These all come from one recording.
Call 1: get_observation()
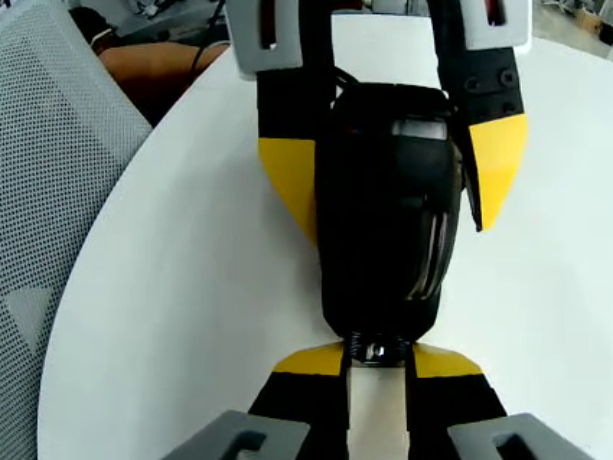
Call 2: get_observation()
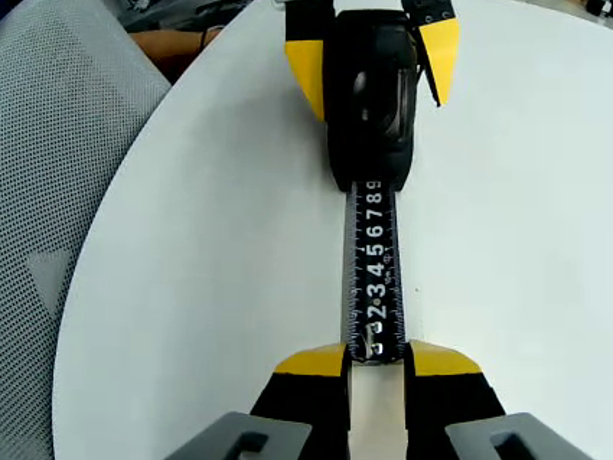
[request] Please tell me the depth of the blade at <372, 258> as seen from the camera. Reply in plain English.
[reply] It's 5 inches away.
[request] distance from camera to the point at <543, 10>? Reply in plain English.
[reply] About 12 inches.
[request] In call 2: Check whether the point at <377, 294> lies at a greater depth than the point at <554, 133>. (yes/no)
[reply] No
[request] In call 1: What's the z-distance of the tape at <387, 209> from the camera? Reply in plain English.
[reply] The depth is 3 inches.
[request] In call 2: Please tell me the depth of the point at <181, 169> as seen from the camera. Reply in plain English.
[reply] Estimated at 8 inches.
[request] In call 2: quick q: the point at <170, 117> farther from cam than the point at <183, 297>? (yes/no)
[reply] Yes
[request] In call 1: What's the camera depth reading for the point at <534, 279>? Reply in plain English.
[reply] About 5 inches from the camera.
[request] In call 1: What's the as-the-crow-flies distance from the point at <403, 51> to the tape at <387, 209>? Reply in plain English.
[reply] About 11 inches apart.
